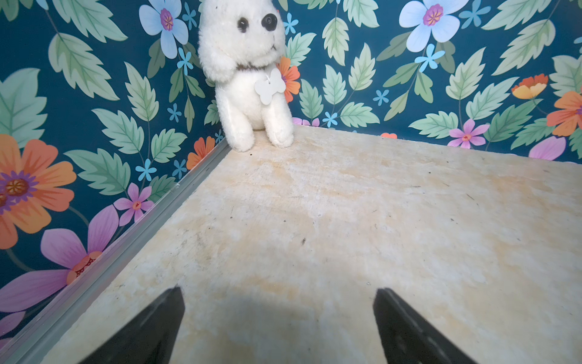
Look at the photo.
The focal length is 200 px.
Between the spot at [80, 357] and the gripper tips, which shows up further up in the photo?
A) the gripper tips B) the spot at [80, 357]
A)
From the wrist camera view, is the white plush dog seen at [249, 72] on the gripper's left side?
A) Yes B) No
A)
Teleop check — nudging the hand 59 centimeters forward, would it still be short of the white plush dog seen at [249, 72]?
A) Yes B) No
B)
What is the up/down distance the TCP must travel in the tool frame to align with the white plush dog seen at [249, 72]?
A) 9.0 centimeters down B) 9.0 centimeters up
B)
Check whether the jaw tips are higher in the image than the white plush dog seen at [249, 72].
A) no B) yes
A)
